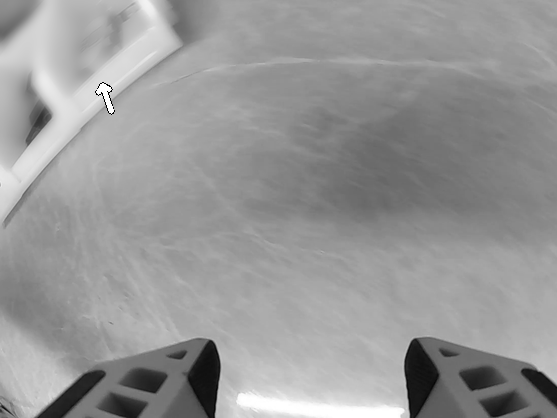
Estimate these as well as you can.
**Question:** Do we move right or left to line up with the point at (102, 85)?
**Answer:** It's left for the point at (102, 85).

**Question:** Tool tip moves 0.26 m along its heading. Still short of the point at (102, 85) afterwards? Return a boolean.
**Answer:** False

